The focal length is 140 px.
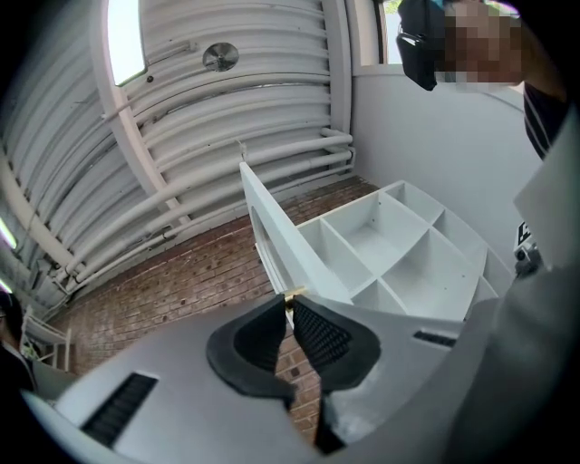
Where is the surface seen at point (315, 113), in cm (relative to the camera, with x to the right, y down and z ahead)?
(27.8, -122.1, 114.8)

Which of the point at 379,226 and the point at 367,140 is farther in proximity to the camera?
the point at 367,140

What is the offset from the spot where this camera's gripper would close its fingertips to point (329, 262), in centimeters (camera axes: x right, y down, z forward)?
(19.2, 10.3, 54.2)

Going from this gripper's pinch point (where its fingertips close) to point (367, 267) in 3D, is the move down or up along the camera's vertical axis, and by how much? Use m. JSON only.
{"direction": "down", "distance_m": 0.065}

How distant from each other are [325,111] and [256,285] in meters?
1.747

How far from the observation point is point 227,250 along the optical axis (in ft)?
2.940

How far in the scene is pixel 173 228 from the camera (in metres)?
0.963

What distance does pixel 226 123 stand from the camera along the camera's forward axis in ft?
2.965

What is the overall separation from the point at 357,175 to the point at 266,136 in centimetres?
108.5

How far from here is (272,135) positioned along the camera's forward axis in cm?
115.2

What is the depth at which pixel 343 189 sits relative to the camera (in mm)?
1260

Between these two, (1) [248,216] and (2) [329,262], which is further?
(1) [248,216]

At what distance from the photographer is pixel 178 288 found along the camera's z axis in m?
0.708

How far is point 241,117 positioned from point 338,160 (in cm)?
94.0

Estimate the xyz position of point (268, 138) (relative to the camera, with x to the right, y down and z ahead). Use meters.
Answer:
(-0.194, -0.891, 1.154)

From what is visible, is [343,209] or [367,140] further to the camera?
[367,140]

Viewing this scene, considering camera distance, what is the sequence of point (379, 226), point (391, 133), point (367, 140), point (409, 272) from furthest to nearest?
point (367, 140) > point (391, 133) > point (379, 226) > point (409, 272)

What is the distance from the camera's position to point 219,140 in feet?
3.168

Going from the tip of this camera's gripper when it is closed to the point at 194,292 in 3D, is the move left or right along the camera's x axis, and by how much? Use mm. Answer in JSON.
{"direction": "left", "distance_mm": 582}

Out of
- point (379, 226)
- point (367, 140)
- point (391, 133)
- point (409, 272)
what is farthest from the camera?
point (367, 140)

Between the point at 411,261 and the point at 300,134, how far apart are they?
57.68 inches

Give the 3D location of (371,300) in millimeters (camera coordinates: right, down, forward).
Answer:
(301, 255, 425)

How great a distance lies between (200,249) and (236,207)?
430 millimetres

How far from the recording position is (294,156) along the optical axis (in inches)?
52.51

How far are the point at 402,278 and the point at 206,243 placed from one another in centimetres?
129.3

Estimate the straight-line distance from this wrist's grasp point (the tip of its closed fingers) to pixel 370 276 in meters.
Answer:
0.388

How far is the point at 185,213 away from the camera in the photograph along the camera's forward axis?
84.6cm
